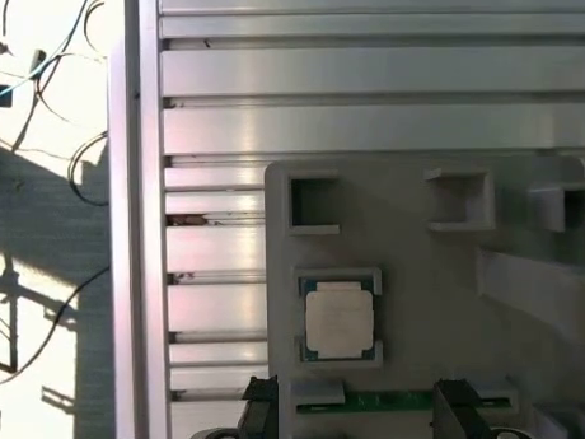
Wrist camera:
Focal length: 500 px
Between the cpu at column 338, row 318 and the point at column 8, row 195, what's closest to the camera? The cpu at column 338, row 318
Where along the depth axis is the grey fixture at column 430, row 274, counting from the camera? Roughly 33.3 cm
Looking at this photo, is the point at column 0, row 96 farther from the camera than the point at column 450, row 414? Yes
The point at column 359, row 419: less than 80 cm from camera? Yes
